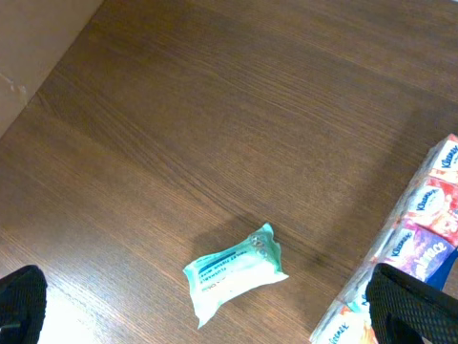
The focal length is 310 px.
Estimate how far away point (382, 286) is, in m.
0.08
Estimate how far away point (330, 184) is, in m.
0.39
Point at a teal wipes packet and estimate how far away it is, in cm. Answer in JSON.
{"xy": [230, 271], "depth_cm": 34.4}
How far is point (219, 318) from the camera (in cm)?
37.0
